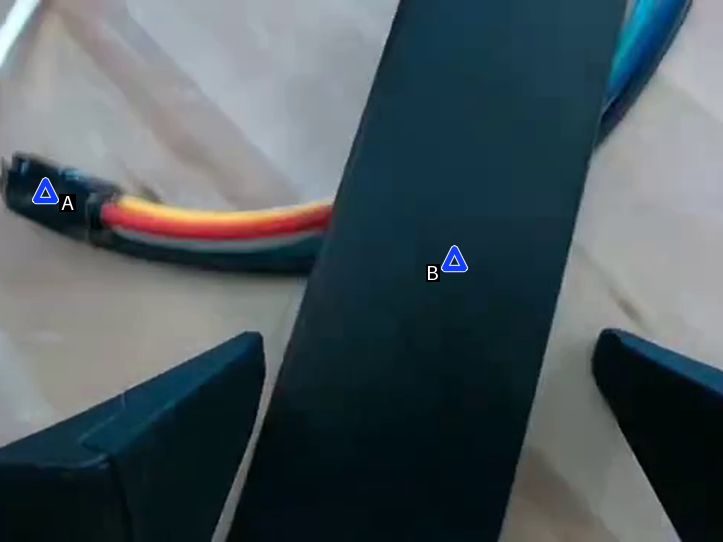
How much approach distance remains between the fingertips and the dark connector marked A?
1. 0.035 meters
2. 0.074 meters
1
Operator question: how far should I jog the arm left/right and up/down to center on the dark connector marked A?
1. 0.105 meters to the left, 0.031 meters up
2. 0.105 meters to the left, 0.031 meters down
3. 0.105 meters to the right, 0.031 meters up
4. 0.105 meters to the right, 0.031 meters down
1
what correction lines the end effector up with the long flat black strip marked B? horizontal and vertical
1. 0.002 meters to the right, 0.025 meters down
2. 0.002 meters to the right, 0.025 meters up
2
